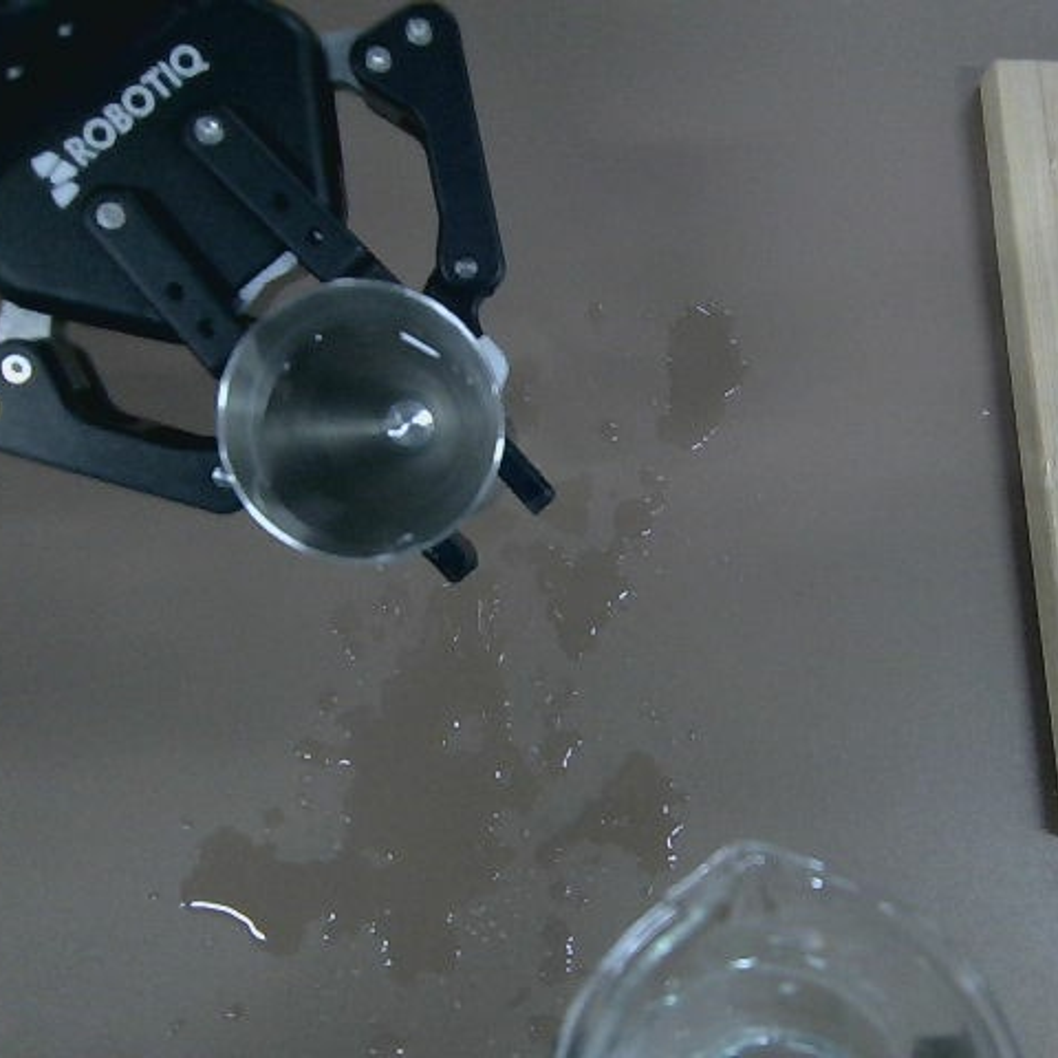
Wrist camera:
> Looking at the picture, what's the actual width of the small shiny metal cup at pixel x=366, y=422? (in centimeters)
4.7
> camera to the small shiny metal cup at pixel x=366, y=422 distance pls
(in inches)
7.2
